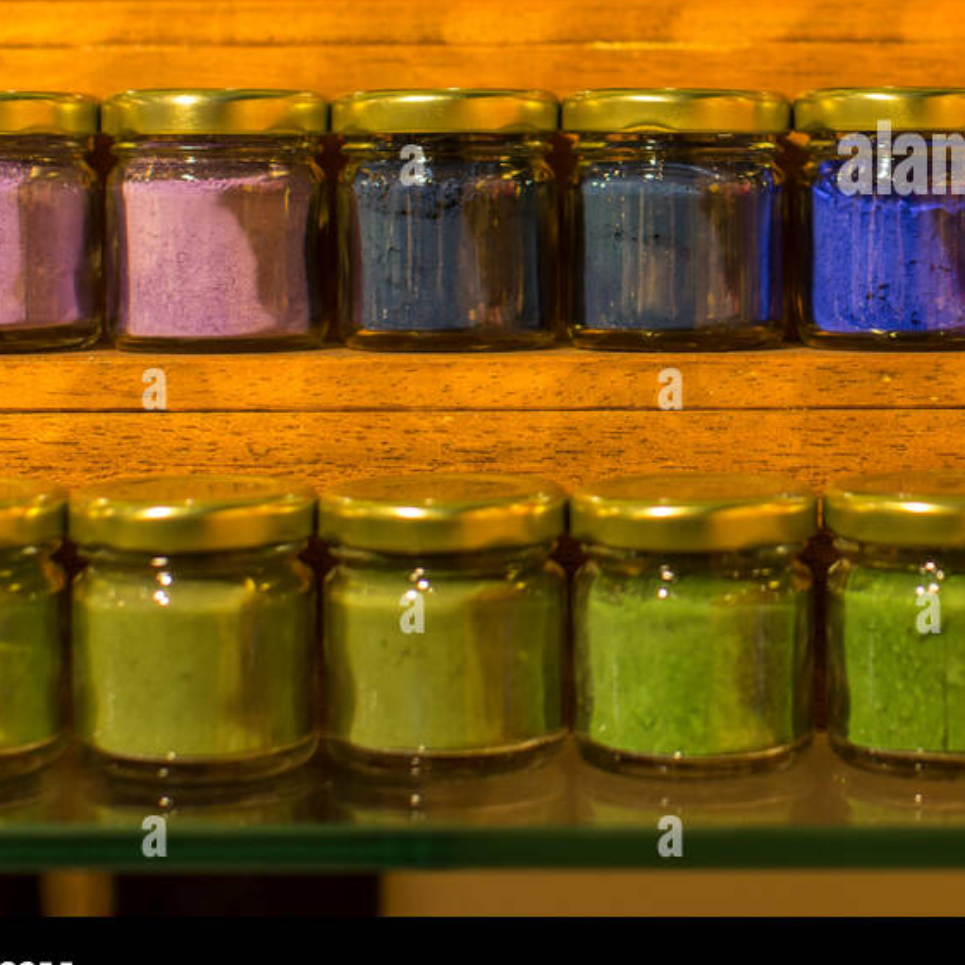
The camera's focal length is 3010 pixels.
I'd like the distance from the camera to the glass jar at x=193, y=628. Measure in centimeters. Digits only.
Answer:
57.1
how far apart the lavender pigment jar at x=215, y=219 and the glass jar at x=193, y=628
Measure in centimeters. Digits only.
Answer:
9.4
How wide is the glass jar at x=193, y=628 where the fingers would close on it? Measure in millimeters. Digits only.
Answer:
47
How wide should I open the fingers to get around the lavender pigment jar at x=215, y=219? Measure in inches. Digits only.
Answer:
1.8
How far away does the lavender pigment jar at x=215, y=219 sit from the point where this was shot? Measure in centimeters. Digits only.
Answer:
62.3
